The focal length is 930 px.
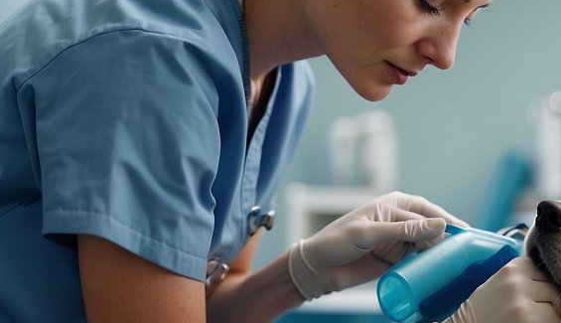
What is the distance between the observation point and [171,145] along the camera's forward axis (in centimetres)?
90

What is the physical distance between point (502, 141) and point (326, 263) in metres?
1.71

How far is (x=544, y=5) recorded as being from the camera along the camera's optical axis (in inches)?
109

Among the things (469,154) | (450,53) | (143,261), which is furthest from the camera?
(469,154)

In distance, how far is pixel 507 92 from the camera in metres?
2.78

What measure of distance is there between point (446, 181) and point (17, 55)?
6.64ft

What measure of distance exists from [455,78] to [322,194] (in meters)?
0.59

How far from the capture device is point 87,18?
0.96 m

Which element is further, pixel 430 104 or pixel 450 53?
pixel 430 104

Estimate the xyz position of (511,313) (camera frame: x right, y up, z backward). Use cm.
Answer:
(24, -16, -95)

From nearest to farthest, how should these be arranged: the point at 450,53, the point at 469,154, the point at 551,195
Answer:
the point at 450,53 < the point at 551,195 < the point at 469,154

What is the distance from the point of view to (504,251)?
1110 mm

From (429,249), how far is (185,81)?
1.15 feet

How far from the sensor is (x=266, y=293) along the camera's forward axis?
4.15 feet

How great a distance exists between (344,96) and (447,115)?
33cm

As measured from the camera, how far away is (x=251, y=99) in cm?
118

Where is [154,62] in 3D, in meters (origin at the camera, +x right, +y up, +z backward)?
(-0.12, 0.10, -0.91)

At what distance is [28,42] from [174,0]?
0.15 meters

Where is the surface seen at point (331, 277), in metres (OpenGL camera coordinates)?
(0.07, -0.15, -1.22)

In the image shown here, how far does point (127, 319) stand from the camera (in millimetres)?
872

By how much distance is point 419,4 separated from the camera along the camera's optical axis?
1015 mm

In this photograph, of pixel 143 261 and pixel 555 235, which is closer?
pixel 143 261

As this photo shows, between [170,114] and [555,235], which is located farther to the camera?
[555,235]
